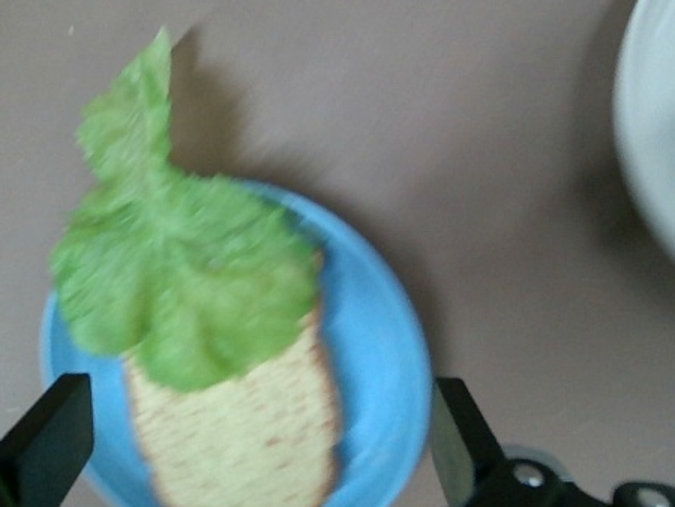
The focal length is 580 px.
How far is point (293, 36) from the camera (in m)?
0.272
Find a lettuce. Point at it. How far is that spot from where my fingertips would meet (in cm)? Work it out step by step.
Where the fingertips would meet: at (268, 390), depth ≈ 16.4 cm
Lettuce: at (188, 273), depth ≈ 26.5 cm
Ahead = object depth - fingertip depth = 26.5 - 16.4 = 10.1 cm
Right of the fingertips ≈ -4.3 cm
Down from the fingertips ≈ -1.7 cm
Straight-line distance = sqrt(ahead^2 + right^2 + down^2) = sqrt(10.1^2 + (-4.3)^2 + (-1.7)^2) = 11.1 cm
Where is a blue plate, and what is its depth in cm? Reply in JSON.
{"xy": [371, 327], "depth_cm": 27.2}
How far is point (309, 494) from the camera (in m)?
0.283
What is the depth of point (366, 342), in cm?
27.3
